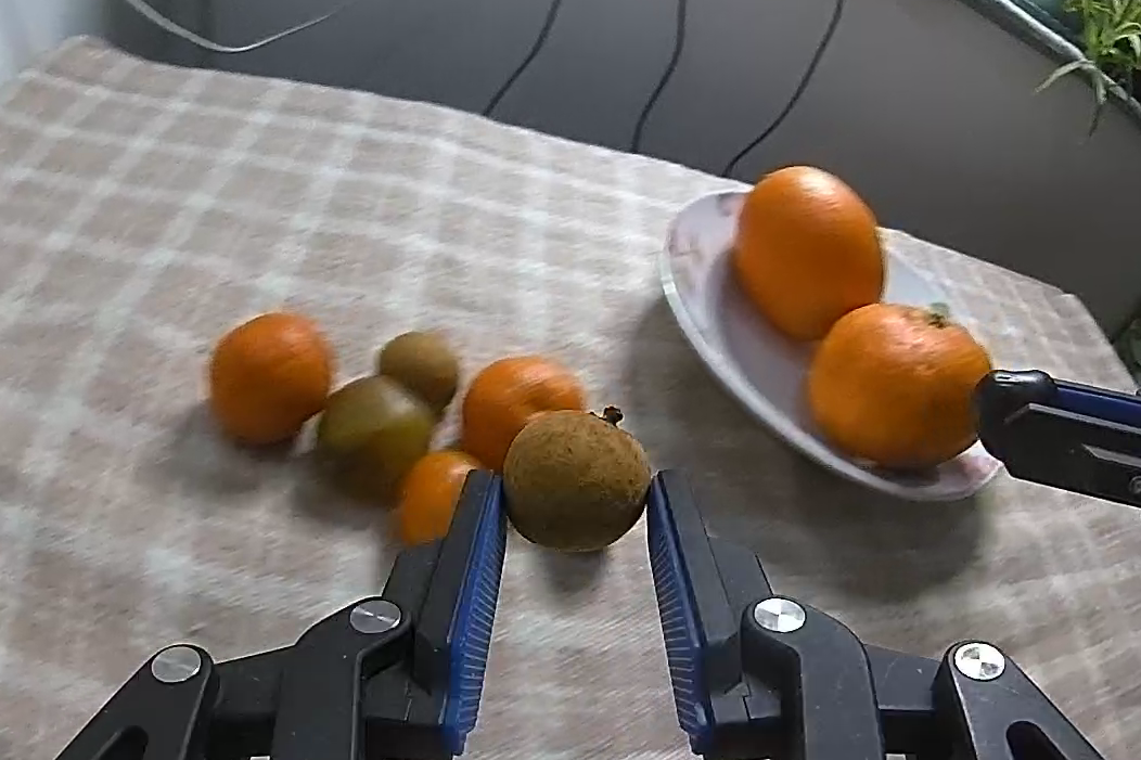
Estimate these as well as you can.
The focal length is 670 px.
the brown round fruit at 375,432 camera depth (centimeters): 17.2
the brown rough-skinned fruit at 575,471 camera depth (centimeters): 11.5
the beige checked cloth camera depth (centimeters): 14.0
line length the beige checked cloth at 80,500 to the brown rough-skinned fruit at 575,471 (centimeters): 14.0
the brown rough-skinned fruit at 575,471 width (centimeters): 2.6
